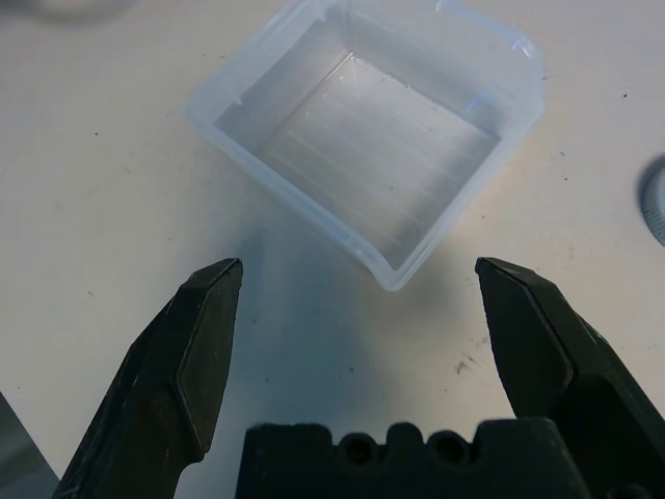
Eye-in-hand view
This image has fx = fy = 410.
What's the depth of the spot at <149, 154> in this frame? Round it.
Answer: 18 cm
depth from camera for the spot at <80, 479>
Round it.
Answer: 6 cm
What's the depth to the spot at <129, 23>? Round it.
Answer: 21 cm
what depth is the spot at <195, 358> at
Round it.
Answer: 9 cm
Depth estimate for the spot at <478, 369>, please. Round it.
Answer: 13 cm
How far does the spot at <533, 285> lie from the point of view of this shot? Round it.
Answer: 10 cm
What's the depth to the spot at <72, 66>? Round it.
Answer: 20 cm
